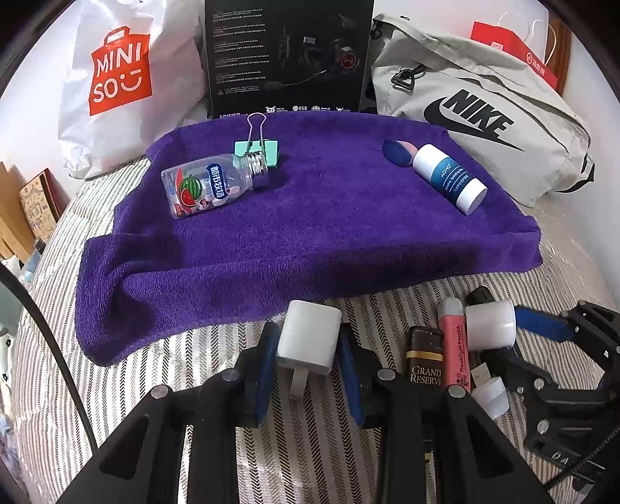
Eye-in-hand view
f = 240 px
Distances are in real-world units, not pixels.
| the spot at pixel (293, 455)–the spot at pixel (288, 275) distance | 9.0 cm. |
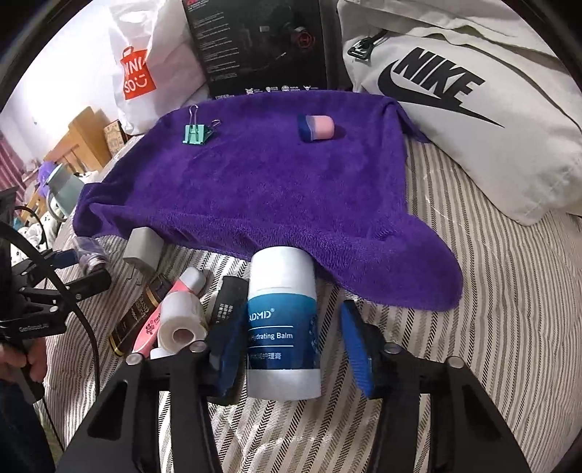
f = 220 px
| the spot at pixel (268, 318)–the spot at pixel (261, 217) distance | 8.8 cm. |
